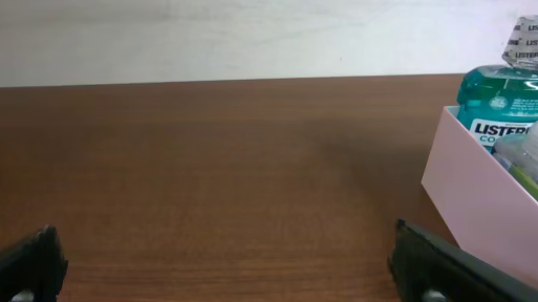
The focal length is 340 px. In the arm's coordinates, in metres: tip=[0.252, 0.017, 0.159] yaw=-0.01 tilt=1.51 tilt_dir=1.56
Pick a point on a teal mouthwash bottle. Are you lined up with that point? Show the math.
Teal mouthwash bottle: at (513, 94)
Where the gripper would land if lowered straight down: below the picture
Error right in the picture ≈ 0.219 m
Error up in the picture ≈ 0.173 m
Picture right, in the arm's axes = (cos(yaw), sin(yaw)) = (cos(-0.01), sin(-0.01)) = (1.000, -0.010)
Picture up, in the arm's axes = (-sin(yaw), cos(yaw)) = (0.010, 1.000)
Move = error right · picture right + error up · picture up = 0.219 · (1.000, -0.010) + 0.173 · (0.010, 1.000) = (0.221, 0.171) m
New position = tip + move = (0.252, 0.017) + (0.221, 0.171) = (0.473, 0.188) m
Distance to move = √(0.221² + 0.171²) = 0.279 m
Lined up (within 0.02 m)? 0.279 ≥ 0.02, so no
